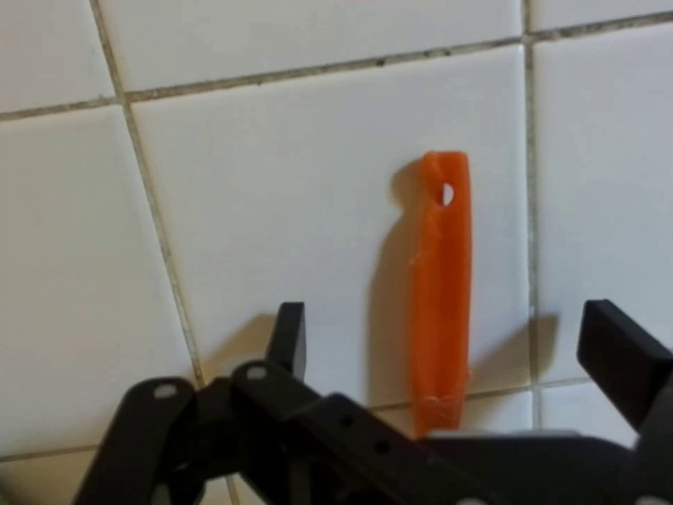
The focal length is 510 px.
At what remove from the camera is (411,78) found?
14.0 centimetres

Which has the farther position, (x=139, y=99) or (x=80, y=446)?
(x=80, y=446)

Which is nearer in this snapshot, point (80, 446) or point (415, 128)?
point (415, 128)

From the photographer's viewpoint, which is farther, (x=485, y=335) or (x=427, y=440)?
(x=485, y=335)

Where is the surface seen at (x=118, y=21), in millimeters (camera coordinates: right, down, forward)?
(-57, -60, 136)

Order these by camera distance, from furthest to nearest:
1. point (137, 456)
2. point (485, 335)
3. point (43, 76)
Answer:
1. point (485, 335)
2. point (43, 76)
3. point (137, 456)

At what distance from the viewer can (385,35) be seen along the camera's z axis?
13.7cm

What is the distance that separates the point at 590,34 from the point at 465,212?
0.06 meters

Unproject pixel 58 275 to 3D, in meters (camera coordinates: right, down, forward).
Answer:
(-0.085, 0.007, 0.160)

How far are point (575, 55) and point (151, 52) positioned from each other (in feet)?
0.37

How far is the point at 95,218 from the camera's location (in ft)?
0.51

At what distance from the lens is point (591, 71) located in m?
0.14

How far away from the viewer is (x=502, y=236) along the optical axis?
6.10 inches

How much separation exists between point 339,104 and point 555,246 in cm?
7.8

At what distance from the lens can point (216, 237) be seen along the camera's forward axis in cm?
15.5

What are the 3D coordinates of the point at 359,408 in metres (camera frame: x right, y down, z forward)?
(0.004, 0.029, 0.094)

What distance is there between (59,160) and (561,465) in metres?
0.15

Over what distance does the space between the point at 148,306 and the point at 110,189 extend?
38mm

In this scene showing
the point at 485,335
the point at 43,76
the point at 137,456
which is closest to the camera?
the point at 137,456

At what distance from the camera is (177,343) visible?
0.17 m

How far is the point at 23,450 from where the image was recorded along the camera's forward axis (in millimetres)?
181

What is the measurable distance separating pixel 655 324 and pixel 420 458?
0.12 metres

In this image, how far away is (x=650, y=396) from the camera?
0.12 metres
